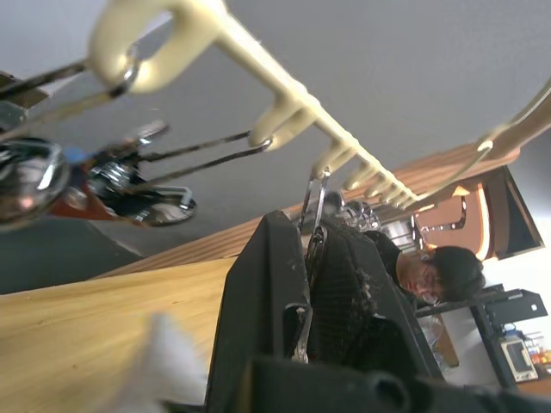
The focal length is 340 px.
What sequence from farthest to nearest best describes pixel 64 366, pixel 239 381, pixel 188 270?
pixel 188 270, pixel 64 366, pixel 239 381

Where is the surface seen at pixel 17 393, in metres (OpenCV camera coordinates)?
(-0.179, 0.130, 0.233)

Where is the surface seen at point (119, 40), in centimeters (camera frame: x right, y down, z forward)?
(-5.2, -5.6, 11.2)

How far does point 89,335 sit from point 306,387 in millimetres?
316

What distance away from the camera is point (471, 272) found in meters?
0.90

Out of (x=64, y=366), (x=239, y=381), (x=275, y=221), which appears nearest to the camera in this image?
(x=239, y=381)

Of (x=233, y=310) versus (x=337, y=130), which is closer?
(x=233, y=310)

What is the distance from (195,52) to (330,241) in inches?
2.68

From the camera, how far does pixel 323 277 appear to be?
0.08m

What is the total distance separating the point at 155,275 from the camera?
1.266ft

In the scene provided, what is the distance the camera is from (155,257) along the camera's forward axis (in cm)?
70.5

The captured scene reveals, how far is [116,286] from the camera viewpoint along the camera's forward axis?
0.33 meters

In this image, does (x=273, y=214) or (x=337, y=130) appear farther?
(x=337, y=130)

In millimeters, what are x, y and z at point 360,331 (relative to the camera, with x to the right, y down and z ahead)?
(16, 23, 62)

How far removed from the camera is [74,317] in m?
0.29

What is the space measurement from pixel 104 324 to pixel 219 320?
298 millimetres

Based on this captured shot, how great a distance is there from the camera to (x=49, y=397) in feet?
0.81

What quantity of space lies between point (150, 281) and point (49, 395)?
0.471 ft

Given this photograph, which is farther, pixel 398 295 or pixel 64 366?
pixel 64 366

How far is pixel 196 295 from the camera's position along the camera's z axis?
45.2 centimetres

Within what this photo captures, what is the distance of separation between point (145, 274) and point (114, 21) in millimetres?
308

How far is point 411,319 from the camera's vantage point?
0.07 metres

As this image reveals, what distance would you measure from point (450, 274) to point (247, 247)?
961 millimetres
